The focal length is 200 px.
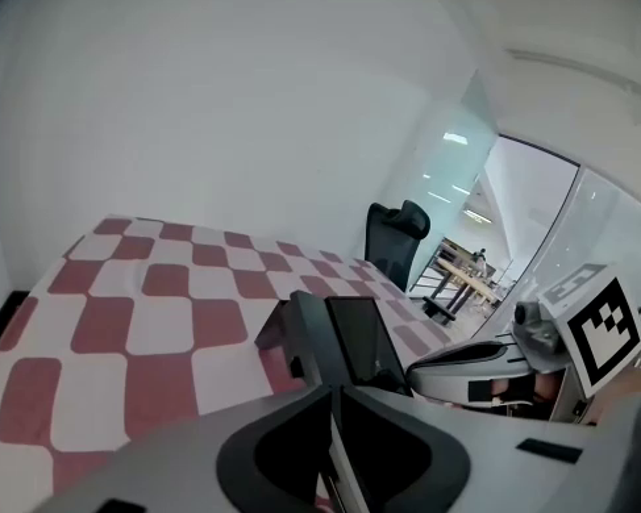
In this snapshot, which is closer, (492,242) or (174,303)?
(174,303)

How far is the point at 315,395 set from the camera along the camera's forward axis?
0.274ft

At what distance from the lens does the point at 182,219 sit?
86.9 cm

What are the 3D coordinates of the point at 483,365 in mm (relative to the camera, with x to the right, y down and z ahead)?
(126, 80, 109)

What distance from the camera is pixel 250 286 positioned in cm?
32.5

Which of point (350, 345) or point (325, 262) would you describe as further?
point (325, 262)

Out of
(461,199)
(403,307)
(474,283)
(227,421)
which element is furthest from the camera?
(474,283)

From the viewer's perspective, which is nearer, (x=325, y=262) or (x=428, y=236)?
(x=325, y=262)

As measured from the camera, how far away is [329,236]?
4.406 ft

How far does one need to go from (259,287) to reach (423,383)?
28.1 centimetres

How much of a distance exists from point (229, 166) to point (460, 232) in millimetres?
4506

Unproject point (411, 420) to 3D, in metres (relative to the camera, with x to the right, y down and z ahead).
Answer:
(0.033, 0.059, 0.053)

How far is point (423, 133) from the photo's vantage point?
1.227 m

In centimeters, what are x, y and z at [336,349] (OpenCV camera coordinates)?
(1.2, 7.4, 14.6)

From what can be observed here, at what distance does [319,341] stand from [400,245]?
113.2 centimetres

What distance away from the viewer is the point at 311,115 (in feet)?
2.993

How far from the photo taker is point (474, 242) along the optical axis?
3.492 m

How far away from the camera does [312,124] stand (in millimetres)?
940

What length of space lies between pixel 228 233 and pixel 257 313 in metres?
0.287

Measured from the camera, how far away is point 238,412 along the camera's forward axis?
0.063 m

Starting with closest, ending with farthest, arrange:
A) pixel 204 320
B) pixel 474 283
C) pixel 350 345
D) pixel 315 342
pixel 315 342, pixel 350 345, pixel 204 320, pixel 474 283

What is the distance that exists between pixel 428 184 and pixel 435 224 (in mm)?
463

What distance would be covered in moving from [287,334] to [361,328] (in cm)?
7.7
